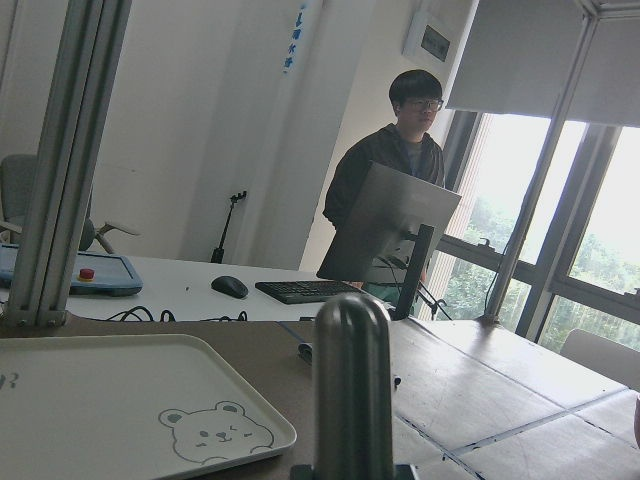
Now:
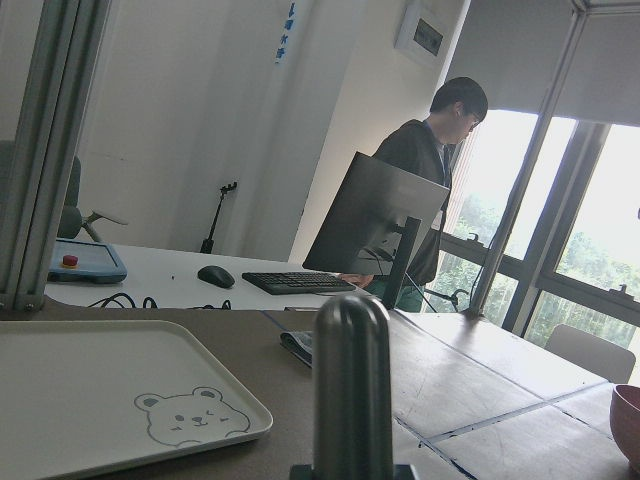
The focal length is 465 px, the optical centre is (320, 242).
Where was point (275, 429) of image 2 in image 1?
[299, 444]
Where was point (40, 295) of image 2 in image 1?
[62, 310]
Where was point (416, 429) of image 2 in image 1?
[439, 441]
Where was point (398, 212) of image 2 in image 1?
[411, 220]
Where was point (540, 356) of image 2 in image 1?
[558, 363]
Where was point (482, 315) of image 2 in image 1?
[497, 322]
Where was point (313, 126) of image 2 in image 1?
[322, 134]
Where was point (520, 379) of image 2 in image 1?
[540, 387]
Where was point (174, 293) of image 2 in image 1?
[190, 305]
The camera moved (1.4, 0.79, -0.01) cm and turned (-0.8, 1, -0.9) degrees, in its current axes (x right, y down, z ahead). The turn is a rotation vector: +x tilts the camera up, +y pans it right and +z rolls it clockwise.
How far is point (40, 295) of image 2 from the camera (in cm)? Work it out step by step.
Same point in image 1: (62, 310)
Lens distortion: small
Corrected for the turn = (62, 310) rotated by (0.8, -1, 0.9) degrees = (51, 300)
Disparity in x = 51 - 40 = 11 px
Pixels from centre = 51 - 320 = -269 px
Depth = (focal length * move right - pixels from centre * move ahead) / disparity = (465 * 1.4 - (-269) * (-0.01)) / 11 = (651 - 2.69) / 11 = 648.31 / 11 = 58.9 cm
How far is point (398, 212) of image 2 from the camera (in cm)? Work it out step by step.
Same point in image 1: (411, 220)
Lens distortion: small
Corrected for the turn = (411, 220) rotated by (0.8, -1, 0.9) degrees = (403, 215)
Disparity in x = 403 - 398 = 5 px, too small to triangulate
Depth: about 133.6 cm
